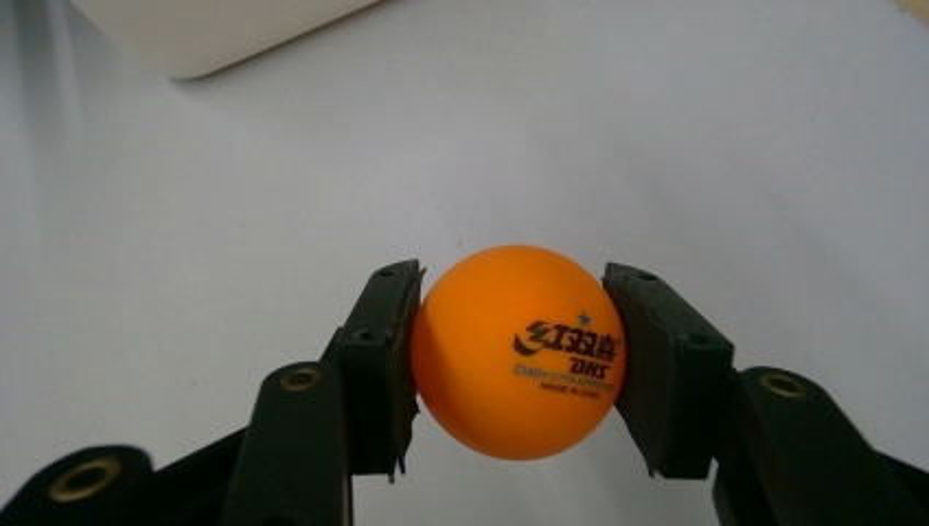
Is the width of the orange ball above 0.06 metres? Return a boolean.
false
